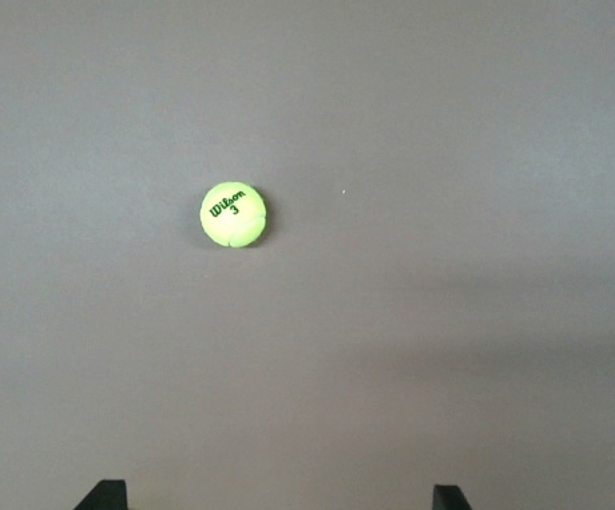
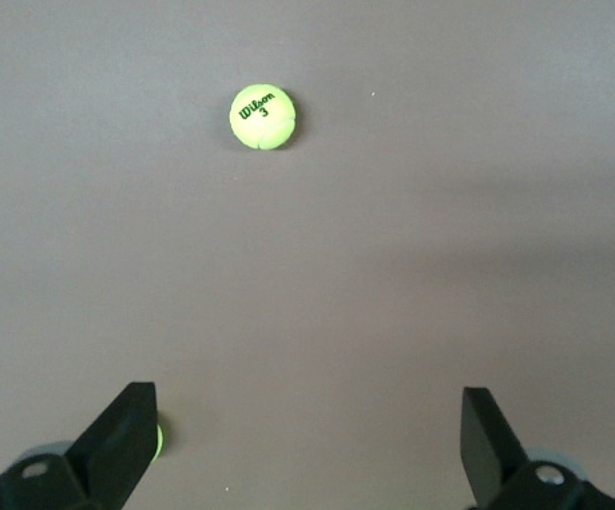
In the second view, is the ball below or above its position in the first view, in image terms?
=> above
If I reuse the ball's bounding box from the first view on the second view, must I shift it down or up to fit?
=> up
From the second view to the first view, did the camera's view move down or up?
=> up
